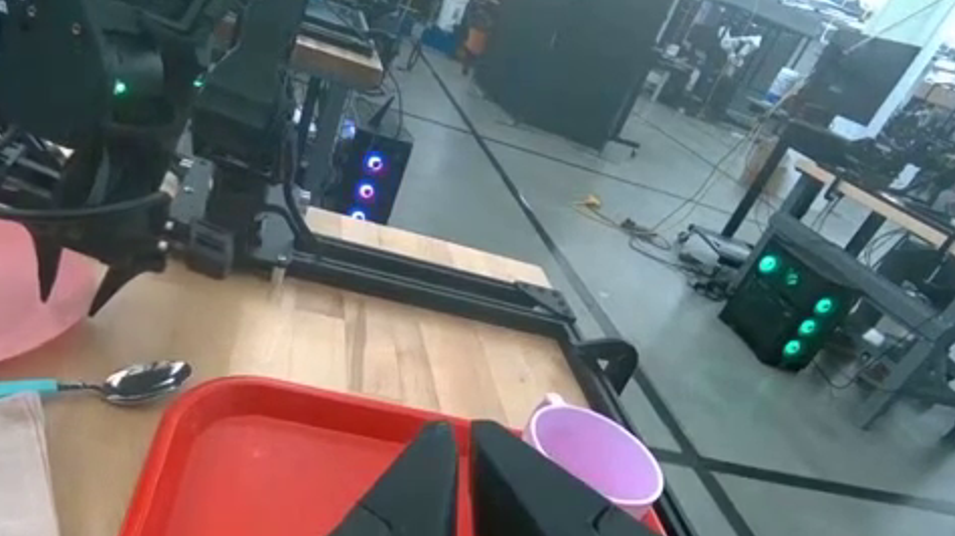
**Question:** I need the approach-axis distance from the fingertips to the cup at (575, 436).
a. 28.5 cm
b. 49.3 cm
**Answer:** a

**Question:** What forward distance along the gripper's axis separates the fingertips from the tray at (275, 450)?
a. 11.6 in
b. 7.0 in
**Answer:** a

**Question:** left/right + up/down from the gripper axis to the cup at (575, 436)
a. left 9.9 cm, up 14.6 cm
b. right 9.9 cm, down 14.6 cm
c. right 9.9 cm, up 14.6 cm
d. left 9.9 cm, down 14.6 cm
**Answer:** b

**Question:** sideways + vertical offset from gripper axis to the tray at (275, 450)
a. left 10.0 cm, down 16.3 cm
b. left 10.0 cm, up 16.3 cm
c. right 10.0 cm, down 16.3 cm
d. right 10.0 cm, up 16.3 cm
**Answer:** a

